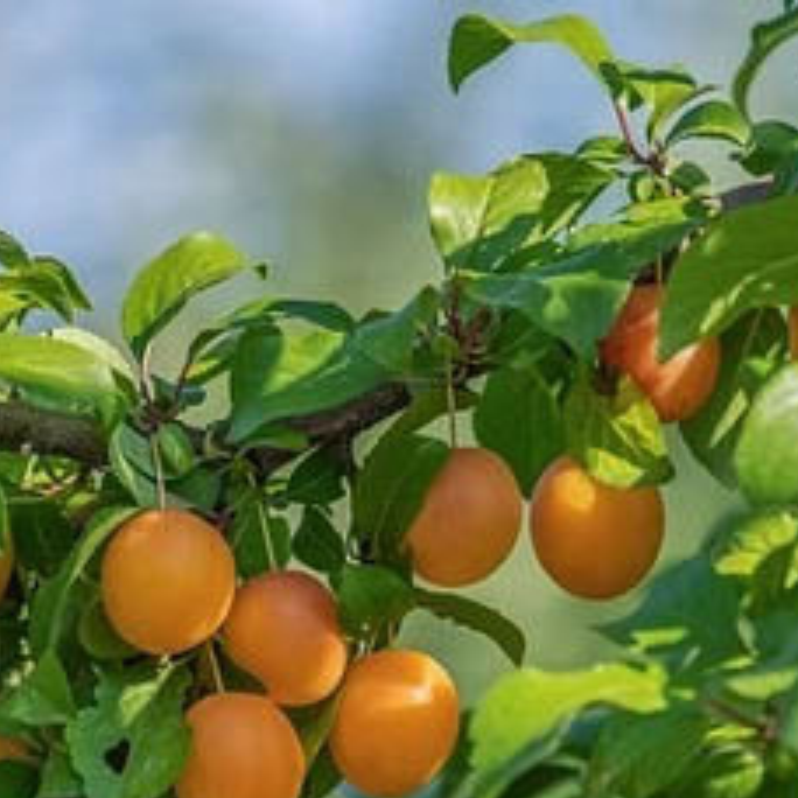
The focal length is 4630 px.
width (the ripe apricot at 393,722) (centimeters) = 3
the ripe apricot at 393,722 distance from viewpoint (centimeters) = 103
